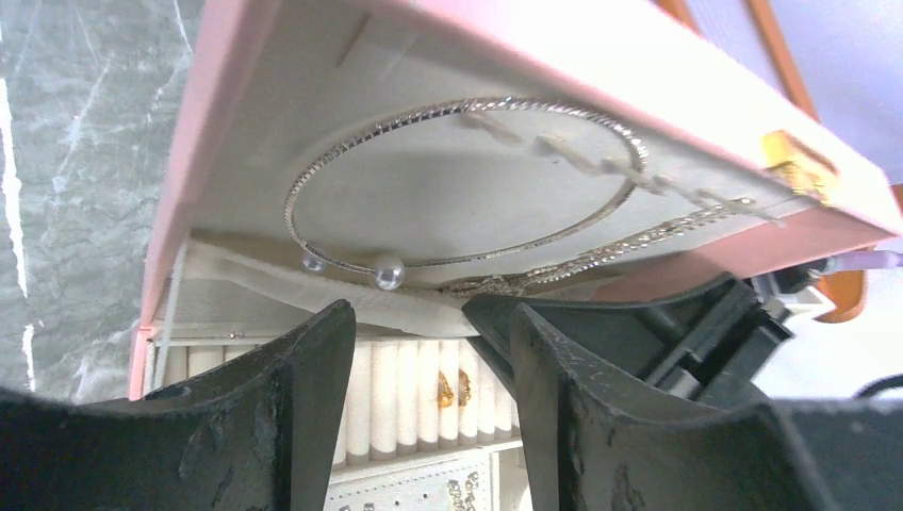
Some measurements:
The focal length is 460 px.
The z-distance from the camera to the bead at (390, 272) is 7.2 inches.
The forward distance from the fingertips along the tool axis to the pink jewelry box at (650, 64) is 0.5 inches.
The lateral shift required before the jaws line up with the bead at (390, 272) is 0.7 inches left.
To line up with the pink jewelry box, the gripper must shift right.
